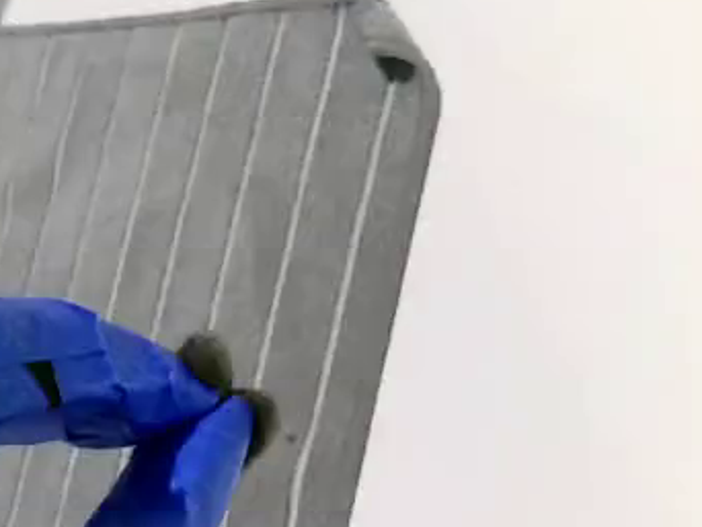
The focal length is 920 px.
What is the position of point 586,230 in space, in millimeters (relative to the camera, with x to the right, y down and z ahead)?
(58, -8, 235)

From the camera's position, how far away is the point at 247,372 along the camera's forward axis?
0.272 metres

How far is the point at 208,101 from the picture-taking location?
12.38 inches

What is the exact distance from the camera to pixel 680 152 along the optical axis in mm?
225

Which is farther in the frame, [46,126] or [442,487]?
[46,126]

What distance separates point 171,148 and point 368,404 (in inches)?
4.79

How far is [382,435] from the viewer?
9.97 inches

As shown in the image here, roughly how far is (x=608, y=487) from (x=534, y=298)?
0.050 meters

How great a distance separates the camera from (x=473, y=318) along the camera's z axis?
247 millimetres

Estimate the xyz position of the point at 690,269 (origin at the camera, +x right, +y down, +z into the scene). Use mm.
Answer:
(78, 2, 218)

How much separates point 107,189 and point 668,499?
8.42 inches

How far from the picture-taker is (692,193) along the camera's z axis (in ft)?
0.726

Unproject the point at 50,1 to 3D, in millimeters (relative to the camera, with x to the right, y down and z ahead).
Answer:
(-129, -113, 401)

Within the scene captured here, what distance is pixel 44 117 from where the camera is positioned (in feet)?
1.213

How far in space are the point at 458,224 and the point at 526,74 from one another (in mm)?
43

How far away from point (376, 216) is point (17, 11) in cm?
23.8

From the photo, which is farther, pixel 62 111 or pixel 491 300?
pixel 62 111

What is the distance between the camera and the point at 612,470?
8.59 inches

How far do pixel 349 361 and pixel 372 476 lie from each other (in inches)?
1.27

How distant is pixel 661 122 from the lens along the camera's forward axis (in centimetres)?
22.9
